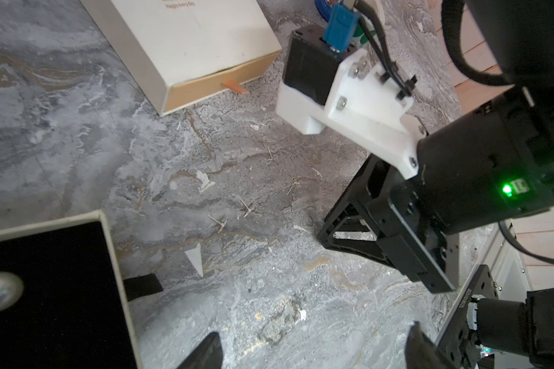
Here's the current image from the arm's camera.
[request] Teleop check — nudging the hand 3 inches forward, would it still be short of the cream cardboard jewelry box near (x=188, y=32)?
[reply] Yes.
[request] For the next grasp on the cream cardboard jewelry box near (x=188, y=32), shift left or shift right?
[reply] Left.
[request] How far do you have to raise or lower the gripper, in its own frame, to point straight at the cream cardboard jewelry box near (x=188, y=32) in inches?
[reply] 4 inches up.
